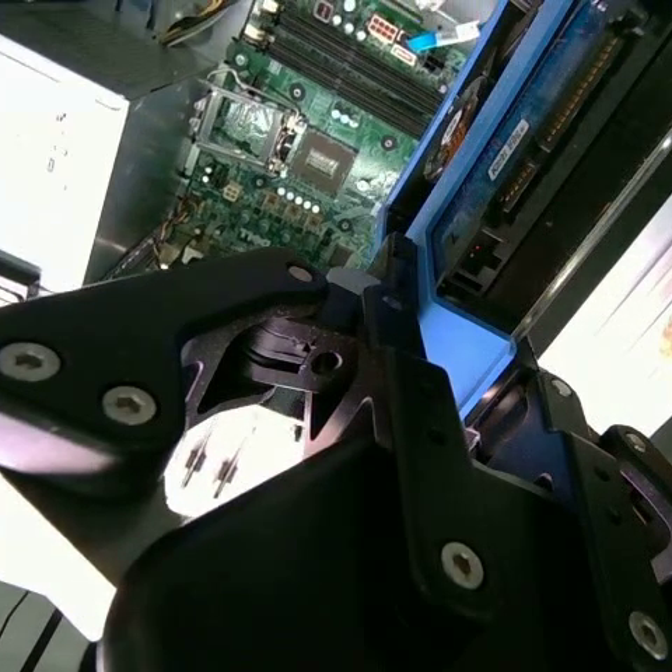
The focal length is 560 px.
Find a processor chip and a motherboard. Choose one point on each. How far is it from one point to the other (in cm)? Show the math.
Processor chip: pixel (322, 161), depth ≈ 42.4 cm
Motherboard: pixel (319, 105), depth ≈ 40.5 cm
Gap across the image ≈ 3.6 cm
Depth gap = 42.4 - 40.5 = 1.9 cm
Straight-line distance = √(gap across the image² + depth gap²) = √(3.6² + 1.9²) = 4.1 cm
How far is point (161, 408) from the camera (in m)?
0.069
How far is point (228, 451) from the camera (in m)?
0.597
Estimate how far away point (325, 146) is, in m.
0.418
